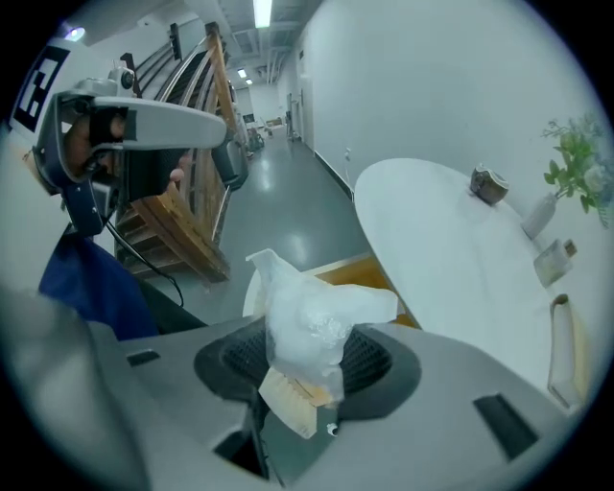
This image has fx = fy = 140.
Of the spot at [325, 196] and the spot at [243, 128], the more distant from the viewpoint is the spot at [243, 128].
The spot at [343, 224] lies at roughly 1.2 m from the camera.
In this image, the depth of the spot at [221, 176] is roughly 1.5 m.
Measured from the camera, the spot at [236, 117] is 1.7 m away.
Judging by eye, the spot at [291, 169] is 2.0 m from the camera.
The spot at [325, 360] and the spot at [325, 196] sit about 1.6 m from each other.
